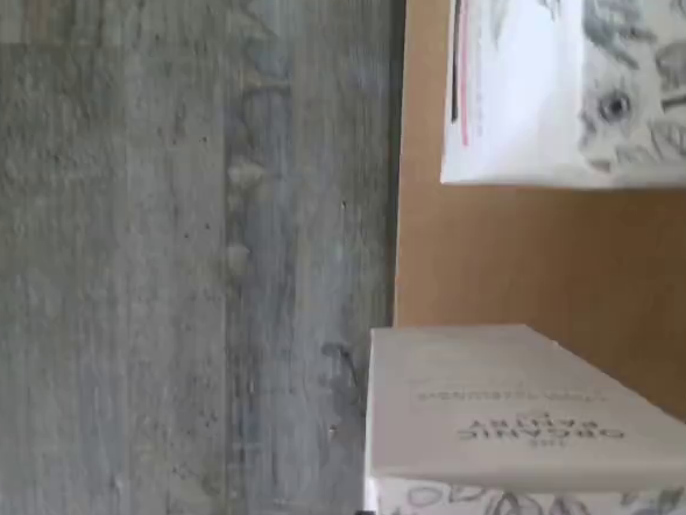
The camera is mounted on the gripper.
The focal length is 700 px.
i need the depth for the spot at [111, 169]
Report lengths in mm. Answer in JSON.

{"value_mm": 401}

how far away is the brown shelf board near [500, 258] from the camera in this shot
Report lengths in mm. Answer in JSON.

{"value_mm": 344}

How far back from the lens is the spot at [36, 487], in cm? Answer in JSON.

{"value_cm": 41.5}

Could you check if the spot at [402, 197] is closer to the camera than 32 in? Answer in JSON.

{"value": true}

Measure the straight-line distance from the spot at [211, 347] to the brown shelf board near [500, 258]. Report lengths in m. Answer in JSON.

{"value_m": 0.178}

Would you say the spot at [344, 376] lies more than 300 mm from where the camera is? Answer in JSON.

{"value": true}

